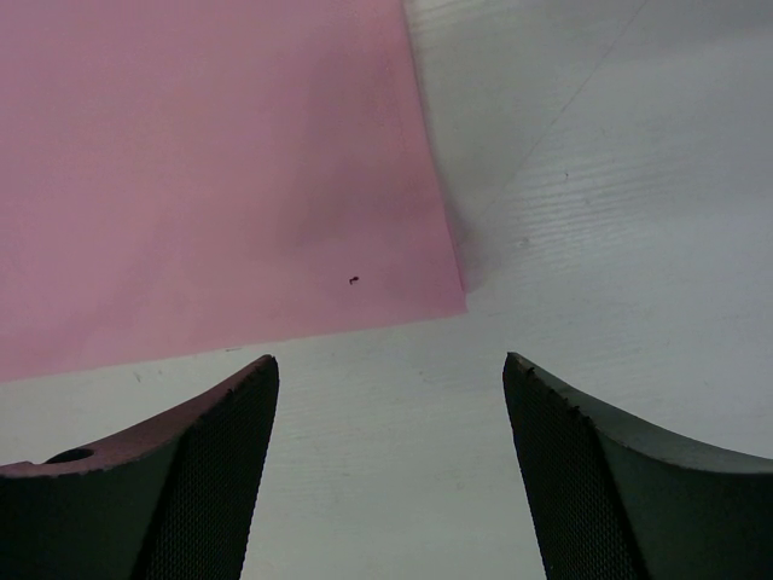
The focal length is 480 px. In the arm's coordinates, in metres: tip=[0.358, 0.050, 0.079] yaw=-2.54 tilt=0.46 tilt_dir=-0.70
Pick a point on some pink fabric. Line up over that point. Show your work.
Pink fabric: pixel (219, 180)
Going straight down, the gripper lands at: (413, 274)
Error right in the image ~ -0.083 m
Error up in the image ~ 0.040 m
Image right, in the arm's axes = (cos(yaw), sin(yaw)) = (cos(-2.54), sin(-2.54)) = (-0.824, -0.566)
Image up, in the arm's axes = (-sin(yaw), cos(yaw)) = (0.566, -0.824)
Move = error right * image right + error up * image up = -0.083 * (-0.824, -0.566) + 0.040 * (0.566, -0.824) = (0.091, 0.014) m
Target = tip + move = (0.358, 0.050) + (0.091, 0.014) = (0.449, 0.064) m
Length of the move = sqrt(0.091**2 + 0.014**2) = 0.092 m
Lined up to begin with (within 0.02 m)? 0.092 >= 0.02, so no
